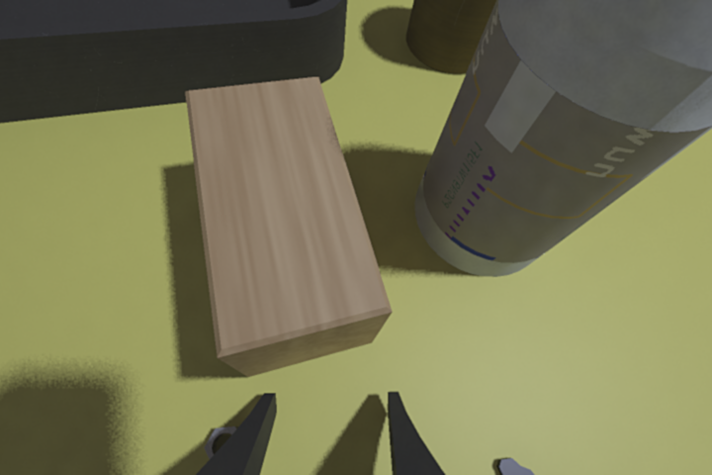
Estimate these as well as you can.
In your own frame, how far and which ways do you need to move to touch the block?
[A] left 1.1 cm / up 5.7 cm / back 0.4 cm [B] left 1.1 cm / down 5.7 cm / back 0.4 cm
A
Distance from the end of the fingers to the bottle, please.
[A] 10.3 cm [B] 19.1 cm [C] 5.5 cm [D] 35.6 cm
A
gripper has to go right for the spot at (9,185)?
[A] Yes [B] No
B
Would the spot at (706,391) remain out ahead of the end effector after it moves 3 cm forward?
[A] No [B] Yes
A
